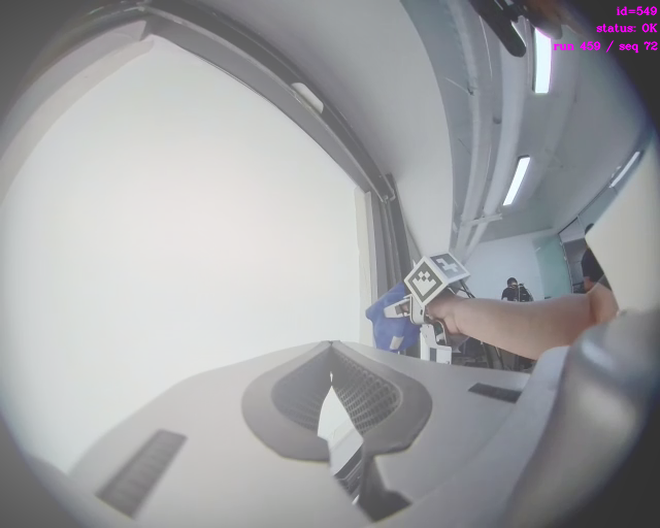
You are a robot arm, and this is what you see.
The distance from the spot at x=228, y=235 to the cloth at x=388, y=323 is 34.8 centimetres.
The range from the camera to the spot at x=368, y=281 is 47.2 centimetres.
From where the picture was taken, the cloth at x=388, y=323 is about 33.1 centimetres away.
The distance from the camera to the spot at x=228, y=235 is 17.4 centimetres.
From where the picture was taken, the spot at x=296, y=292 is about 25.2 centimetres away.
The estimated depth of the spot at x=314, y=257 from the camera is 29.8 centimetres.
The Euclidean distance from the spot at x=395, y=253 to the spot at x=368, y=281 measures 12.4 centimetres.
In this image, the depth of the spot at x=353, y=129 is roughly 29.9 centimetres.
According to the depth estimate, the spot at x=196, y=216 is 14.3 centimetres from the camera.
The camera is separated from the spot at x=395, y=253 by 47.1 centimetres.
